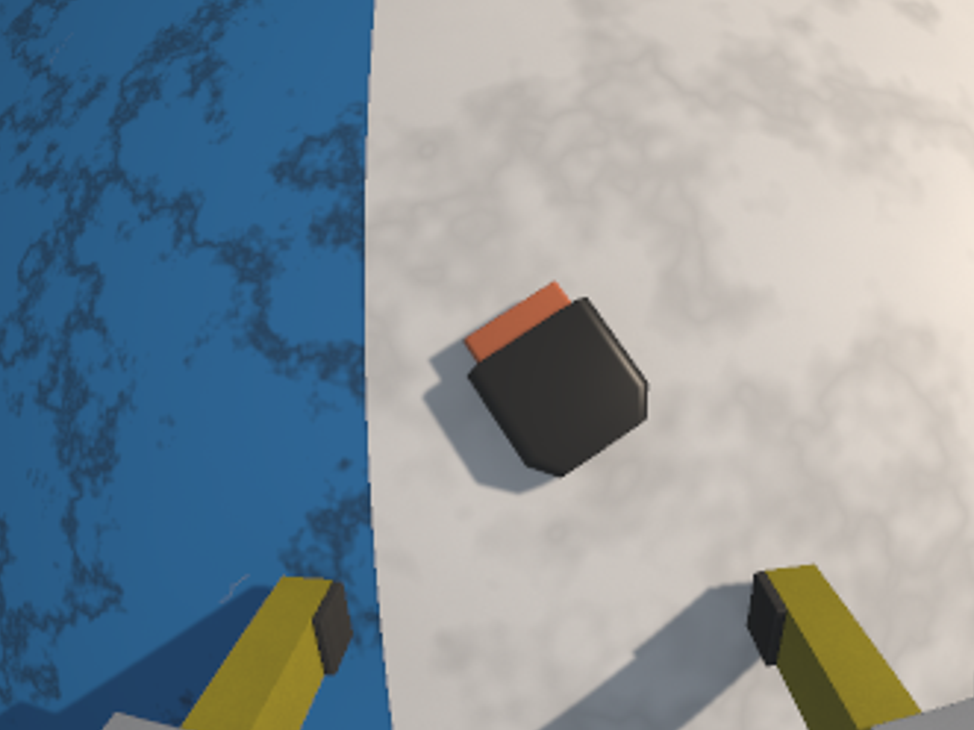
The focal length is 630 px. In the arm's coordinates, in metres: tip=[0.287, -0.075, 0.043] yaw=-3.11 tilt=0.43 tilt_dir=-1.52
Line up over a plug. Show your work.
Plug: pixel (557, 381)
Going straight down, the gripper lands at: (549, 609)
Offset right in the image ≈ 0.002 m
Offset up in the image ≈ 0.047 m
Image right, in the arm's axes = (cos(yaw), sin(yaw)) = (cos(-3.11), sin(-3.11)) = (-1.000, -0.032)
Image up, in the arm's axes = (-sin(yaw), cos(yaw)) = (0.032, -1.000)
Move = offset right · image right + offset up · image up = 0.002 · (-1.000, -0.032) + 0.047 · (0.032, -1.000) = (0.000, -0.047) m
Goal = tip + move = (0.287, -0.075) + (0.000, -0.047) = (0.287, -0.122) m
Distance to move = √(0.000² + (-0.047)²) = 0.047 m
Lined up before moving (within 0.02 m)? 0.047 ≥ 0.02, so no
